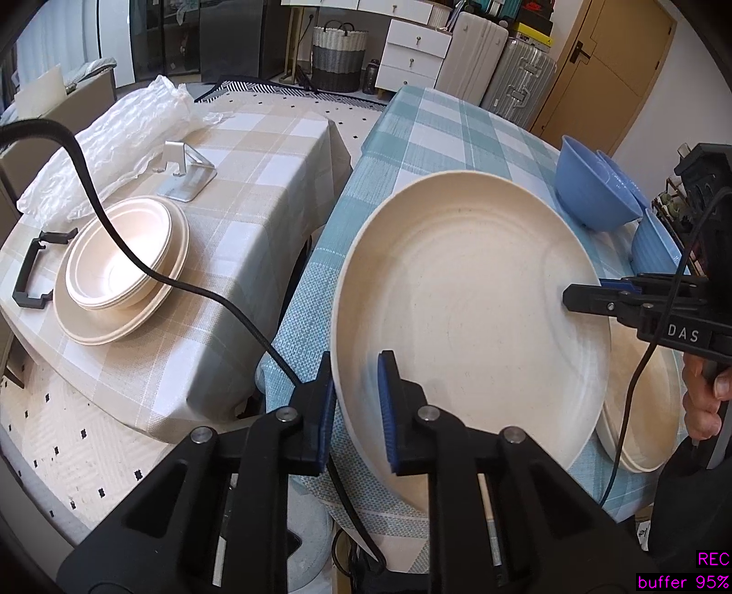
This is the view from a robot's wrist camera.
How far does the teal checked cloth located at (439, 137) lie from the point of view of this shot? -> 356 millimeters
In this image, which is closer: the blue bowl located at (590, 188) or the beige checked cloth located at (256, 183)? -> the blue bowl
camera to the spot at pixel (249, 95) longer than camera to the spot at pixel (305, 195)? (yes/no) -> yes
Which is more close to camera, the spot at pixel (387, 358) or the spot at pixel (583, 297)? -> the spot at pixel (387, 358)
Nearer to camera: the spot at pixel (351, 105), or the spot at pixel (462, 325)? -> the spot at pixel (462, 325)
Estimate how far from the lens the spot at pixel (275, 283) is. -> 400 millimeters
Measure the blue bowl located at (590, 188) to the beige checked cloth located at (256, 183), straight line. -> 467 millimeters
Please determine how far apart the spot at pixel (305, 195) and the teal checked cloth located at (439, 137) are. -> 244 millimeters
